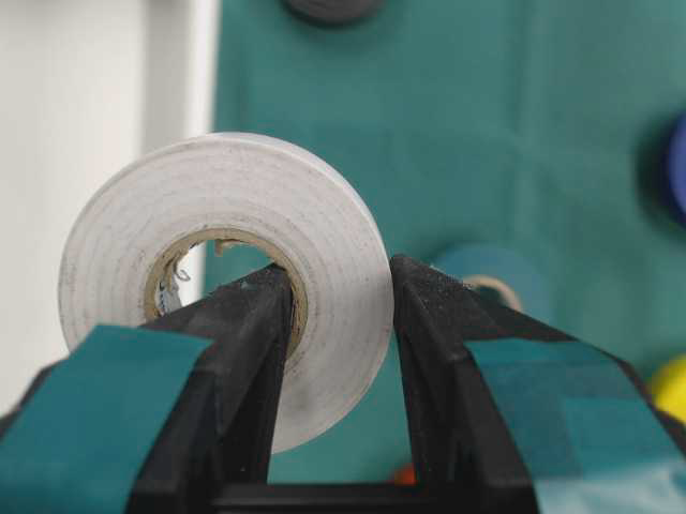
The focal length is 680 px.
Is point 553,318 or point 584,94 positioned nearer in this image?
point 553,318

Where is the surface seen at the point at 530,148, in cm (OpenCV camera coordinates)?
(10.6, -5.6, 36.6)

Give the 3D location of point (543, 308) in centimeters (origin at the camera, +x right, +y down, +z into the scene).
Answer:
(3.9, 1.0, 12.4)

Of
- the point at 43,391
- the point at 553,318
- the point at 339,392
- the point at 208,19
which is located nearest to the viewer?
the point at 43,391

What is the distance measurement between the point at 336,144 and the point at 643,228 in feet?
0.57

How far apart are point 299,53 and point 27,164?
154mm

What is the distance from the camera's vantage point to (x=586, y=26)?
1.191ft

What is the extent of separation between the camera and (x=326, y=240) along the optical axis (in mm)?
129

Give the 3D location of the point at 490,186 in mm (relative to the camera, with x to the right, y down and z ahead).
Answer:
(85, -35, 366)

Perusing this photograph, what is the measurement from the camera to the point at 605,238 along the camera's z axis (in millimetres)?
370

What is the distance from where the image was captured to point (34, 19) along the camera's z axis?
1.156 feet

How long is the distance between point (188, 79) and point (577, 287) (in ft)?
0.77

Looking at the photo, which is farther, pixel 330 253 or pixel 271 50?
pixel 271 50

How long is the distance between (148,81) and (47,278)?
11.6 centimetres

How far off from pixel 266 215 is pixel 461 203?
25.4 centimetres

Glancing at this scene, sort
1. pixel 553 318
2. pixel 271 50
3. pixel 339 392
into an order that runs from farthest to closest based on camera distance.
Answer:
pixel 271 50 > pixel 339 392 > pixel 553 318

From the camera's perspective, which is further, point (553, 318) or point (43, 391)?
point (553, 318)

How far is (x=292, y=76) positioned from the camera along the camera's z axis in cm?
36.0

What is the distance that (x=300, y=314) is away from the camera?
0.13 m

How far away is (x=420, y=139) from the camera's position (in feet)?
1.20

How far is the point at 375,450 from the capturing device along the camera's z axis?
372mm

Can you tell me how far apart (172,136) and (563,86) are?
0.21m

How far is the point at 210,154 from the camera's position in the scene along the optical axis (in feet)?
0.40
